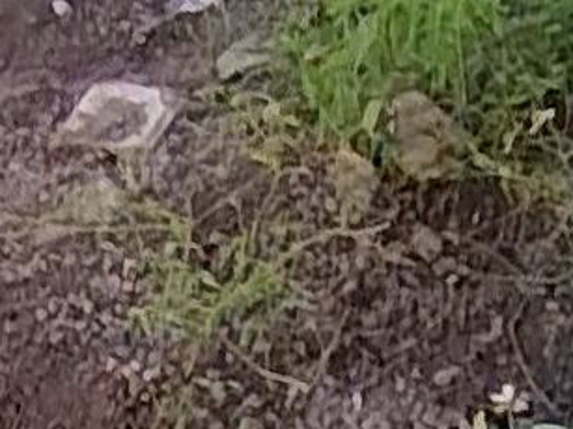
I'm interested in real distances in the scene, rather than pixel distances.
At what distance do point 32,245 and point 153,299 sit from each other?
14.4 centimetres

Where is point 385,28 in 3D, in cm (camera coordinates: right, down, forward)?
(8.0, -15.1, 100.5)

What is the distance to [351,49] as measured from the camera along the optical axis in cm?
107.1

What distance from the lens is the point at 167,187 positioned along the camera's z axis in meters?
1.03

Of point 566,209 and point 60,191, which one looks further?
point 60,191

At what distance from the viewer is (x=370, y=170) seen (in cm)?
96.5

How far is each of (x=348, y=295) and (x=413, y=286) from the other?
0.160ft

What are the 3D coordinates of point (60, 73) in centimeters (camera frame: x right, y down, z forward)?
(-23.6, -14.7, 127.9)

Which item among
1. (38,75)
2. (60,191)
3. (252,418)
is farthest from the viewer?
(38,75)

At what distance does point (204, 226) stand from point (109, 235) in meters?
0.08

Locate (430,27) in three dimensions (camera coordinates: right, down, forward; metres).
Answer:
(0.109, -0.142, 0.940)

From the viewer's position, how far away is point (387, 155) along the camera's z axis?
952 millimetres

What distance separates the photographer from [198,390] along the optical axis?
839mm

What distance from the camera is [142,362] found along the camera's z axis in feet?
2.84

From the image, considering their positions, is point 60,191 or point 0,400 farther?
point 60,191

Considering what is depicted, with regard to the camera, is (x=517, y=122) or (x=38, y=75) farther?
(x=38, y=75)

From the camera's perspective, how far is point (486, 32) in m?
0.95

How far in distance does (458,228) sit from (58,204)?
0.34 meters

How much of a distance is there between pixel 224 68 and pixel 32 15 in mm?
236

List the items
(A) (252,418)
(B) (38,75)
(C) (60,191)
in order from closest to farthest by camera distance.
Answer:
(A) (252,418)
(C) (60,191)
(B) (38,75)

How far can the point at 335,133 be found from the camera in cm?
97.6

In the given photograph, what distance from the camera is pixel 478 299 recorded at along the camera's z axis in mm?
898

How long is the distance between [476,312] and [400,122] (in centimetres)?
19.0
